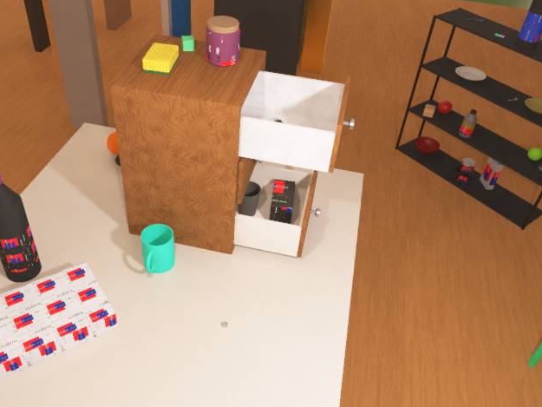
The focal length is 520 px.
Is the camera closer to the bottle at (10,231) than to the spot at (107,259)?
Answer: Yes.
how far away is the mug at (158,254) from the camera in this shot
I need it in m.
Answer: The mug at (158,254) sits about 1.35 m away.
Is the box at (35,322) more in the foreground than the spot at (88,72)?
Answer: Yes.
From where the camera is, is the spot at (523,160) the more distant one compared to the spot at (145,220)?
Answer: Yes.
Along the viewing direction, how far away is the spot at (211,60), in m?
Answer: About 1.29 m.
